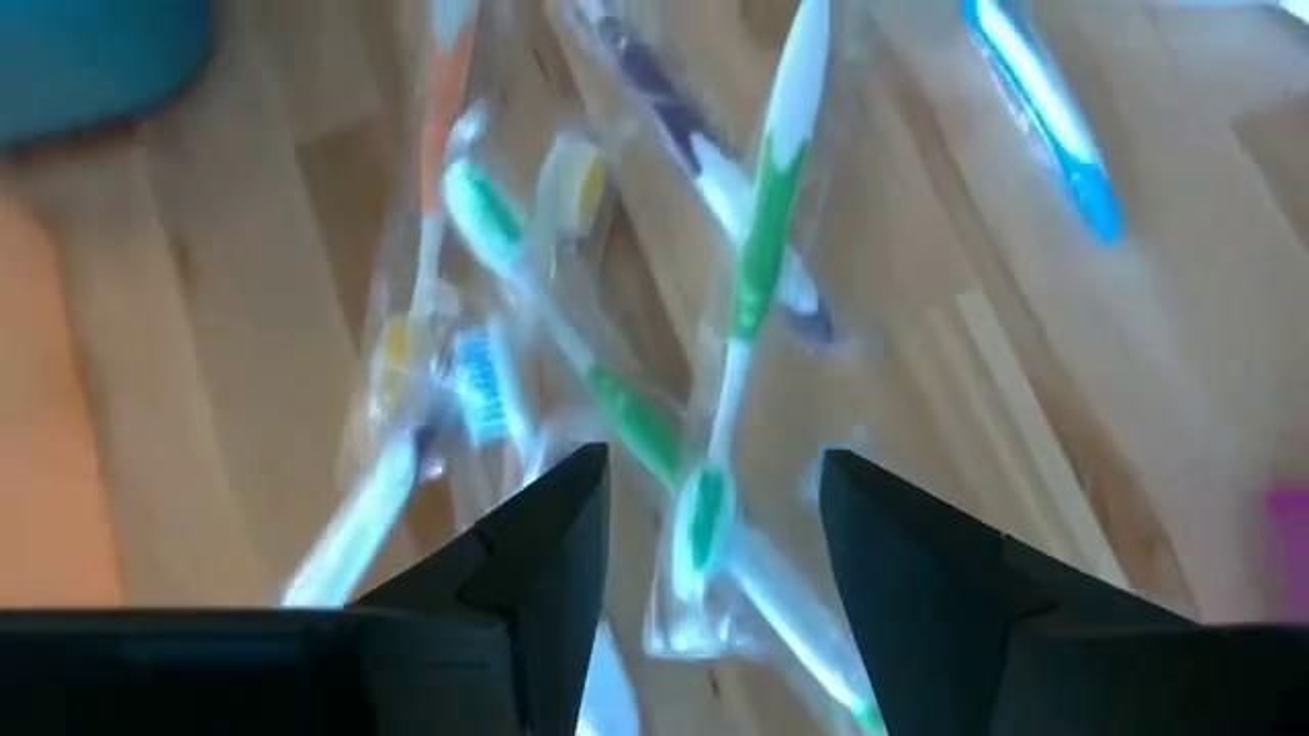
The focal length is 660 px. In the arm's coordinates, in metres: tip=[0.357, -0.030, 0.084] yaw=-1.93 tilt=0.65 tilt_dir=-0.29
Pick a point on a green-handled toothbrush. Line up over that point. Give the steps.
Green-handled toothbrush: at (706, 499)
Going straight down, the gripper lands at: (713, 515)
Error right in the picture ≈ -0.002 m
Error up in the picture ≈ 0.003 m
Picture right, in the arm's axes = (cos(yaw), sin(yaw)) = (cos(-1.93), sin(-1.93)) = (-0.352, -0.936)
Picture up, in the arm's axes = (-sin(yaw), cos(yaw)) = (0.936, -0.352)
Move = error right × picture right + error up × picture up = -0.002 × (-0.352, -0.936) + 0.003 × (0.936, -0.352) = (0.004, 0.001) m
New position = tip + move = (0.357, -0.030) + (0.004, 0.001) = (0.361, -0.029) m
Length of the move = √(0.004² + 0.001²) = 0.004 m
Lined up to begin with (within 0.02 m)? 0.004 < 0.02, so yes
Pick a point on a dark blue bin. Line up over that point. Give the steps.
Dark blue bin: at (103, 58)
Going straight down, the gripper lands at: (713, 515)
Error right in the picture ≈ -0.160 m
Error up in the picture ≈ 0.118 m
Picture right, in the arm's axes = (cos(yaw), sin(yaw)) = (cos(-1.93), sin(-1.93)) = (-0.352, -0.936)
Picture up, in the arm's axes = (-sin(yaw), cos(yaw)) = (0.936, -0.352)
Move = error right × picture right + error up × picture up = -0.160 × (-0.352, -0.936) + 0.118 × (0.936, -0.352) = (0.167, 0.108) m
New position = tip + move = (0.357, -0.030) + (0.167, 0.108) = (0.524, 0.078) m
Length of the move = √(0.167² + 0.108²) = 0.199 m
Lined up to begin with (within 0.02 m)? 0.199 ≥ 0.02, so no
